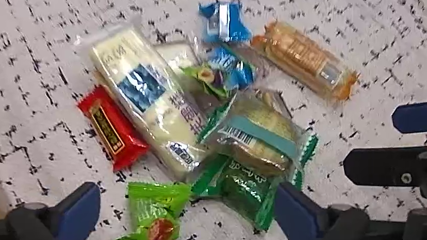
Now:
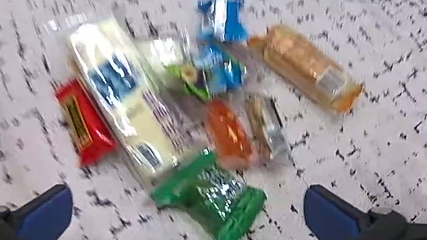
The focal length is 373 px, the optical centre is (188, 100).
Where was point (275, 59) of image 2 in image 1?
[277, 56]
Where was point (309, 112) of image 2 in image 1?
[312, 101]
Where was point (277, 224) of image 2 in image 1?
hidden
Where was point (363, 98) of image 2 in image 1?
[357, 85]
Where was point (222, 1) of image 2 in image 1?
[224, 5]
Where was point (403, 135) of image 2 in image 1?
hidden
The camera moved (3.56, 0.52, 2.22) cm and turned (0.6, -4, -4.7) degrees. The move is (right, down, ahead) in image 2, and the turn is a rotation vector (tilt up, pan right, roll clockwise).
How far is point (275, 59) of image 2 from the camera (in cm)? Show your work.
Same point in image 1: (277, 56)
Lens distortion: small
Corrected for the turn = (277, 56) rotated by (-0.6, 4, 4.7) degrees = (308, 68)
Parallax in x = 308 − 275 = 33 px
Pixels from centre = 308 − 188 = 120 px
Depth = (focal length × move right − pixels from centre × move ahead) / parallax = (373 × 3.56 − 120 × 2.22) / 33 = (1327.88 − 266.4) / 33 = 1061.48 / 33 = 32.2 cm
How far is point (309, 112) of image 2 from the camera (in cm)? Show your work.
Same point in image 1: (312, 101)
Lens distortion: too large to triangulate
Depth ≈ 30.4 cm
